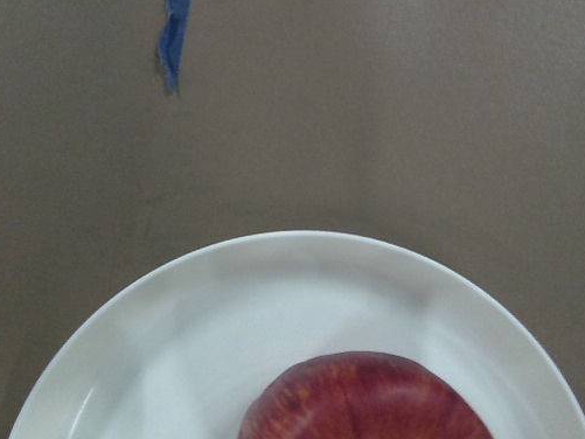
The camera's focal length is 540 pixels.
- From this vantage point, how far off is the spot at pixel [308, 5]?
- about 20.0 centimeters
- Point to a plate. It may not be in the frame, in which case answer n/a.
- [164, 368]
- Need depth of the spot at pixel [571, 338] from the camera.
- about 18.6 centimeters
